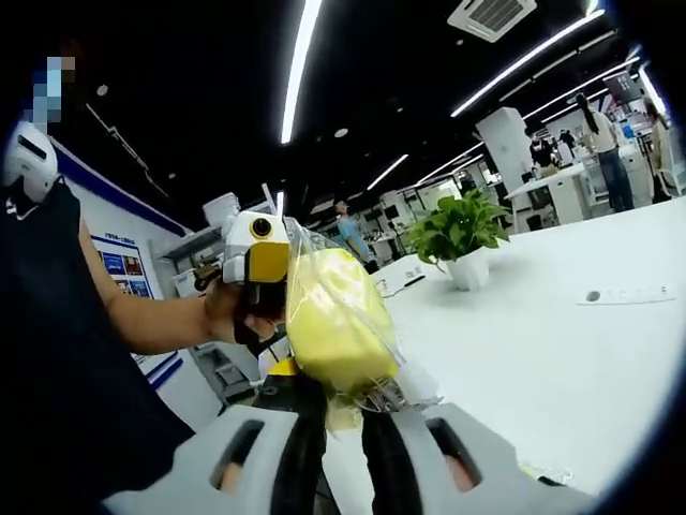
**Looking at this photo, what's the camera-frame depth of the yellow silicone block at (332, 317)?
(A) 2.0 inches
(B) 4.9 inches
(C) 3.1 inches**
C

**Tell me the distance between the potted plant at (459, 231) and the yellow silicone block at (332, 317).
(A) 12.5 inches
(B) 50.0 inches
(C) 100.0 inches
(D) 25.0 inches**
D

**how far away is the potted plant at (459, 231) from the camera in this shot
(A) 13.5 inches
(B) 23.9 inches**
B

